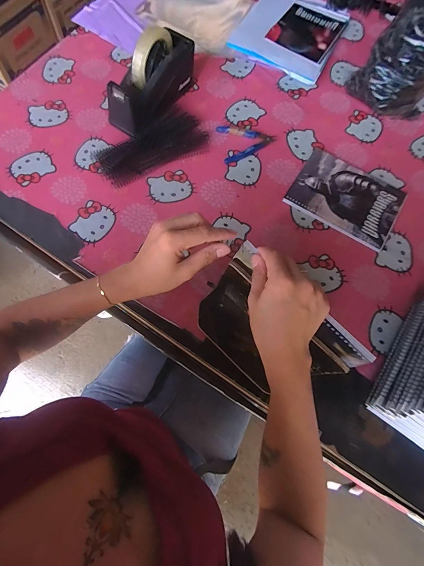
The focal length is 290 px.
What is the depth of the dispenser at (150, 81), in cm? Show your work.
Edges: (182, 34), (118, 130)
Physical span ≈ 22.6 cm
Span in pixels = sqrt((182 - 118)^2 + (130 - 34)^2) = 115 px
Distance = focal length * physical span / span in pixels = 290 * 22.6 / 115 = 57.0 cm
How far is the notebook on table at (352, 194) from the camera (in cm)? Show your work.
Edges: (298, 174), (393, 224)
Physical span ≈ 20.9 cm
Span in pixels = sqrt((393 - 298)^2 + (224 - 174)^2) = 107 px
Distance = focal length * physical span / span in pixels = 290 * 20.9 / 107 = 56.6 cm
